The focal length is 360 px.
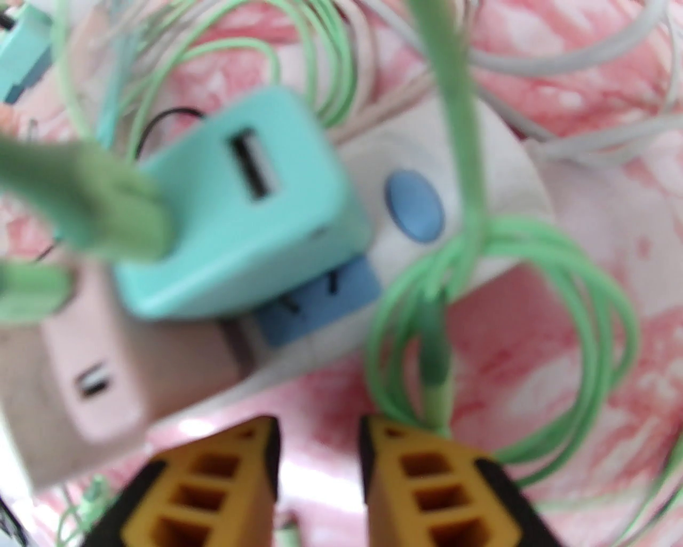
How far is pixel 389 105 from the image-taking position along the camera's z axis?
0.348 ft

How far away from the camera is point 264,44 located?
0.130 meters

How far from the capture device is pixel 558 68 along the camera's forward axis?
0.104 metres

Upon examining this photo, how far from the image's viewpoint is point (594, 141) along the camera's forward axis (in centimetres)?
9.9

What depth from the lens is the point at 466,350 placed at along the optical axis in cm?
10.5

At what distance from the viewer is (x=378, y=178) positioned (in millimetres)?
88

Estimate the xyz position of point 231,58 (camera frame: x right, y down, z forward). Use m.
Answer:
(-0.041, -0.093, 0.142)

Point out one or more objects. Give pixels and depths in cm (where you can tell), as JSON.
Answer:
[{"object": "teal plug", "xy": [239, 214], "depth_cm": 4.8}, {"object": "pink plug", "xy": [80, 363], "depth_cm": 5.1}, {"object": "green cable", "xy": [459, 117]}, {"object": "socket strip", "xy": [495, 161], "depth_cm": 8.2}]

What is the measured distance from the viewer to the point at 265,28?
0.140 m

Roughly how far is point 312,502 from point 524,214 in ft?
0.400

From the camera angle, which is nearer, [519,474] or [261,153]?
[261,153]

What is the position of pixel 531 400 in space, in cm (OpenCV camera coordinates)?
(7.2, 4.8, 9.7)

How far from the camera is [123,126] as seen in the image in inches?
5.91

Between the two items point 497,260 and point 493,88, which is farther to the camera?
point 493,88

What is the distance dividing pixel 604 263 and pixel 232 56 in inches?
7.03

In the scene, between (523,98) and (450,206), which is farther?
(523,98)

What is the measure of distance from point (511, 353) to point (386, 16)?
0.460 feet

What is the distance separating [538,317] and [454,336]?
0.100 feet
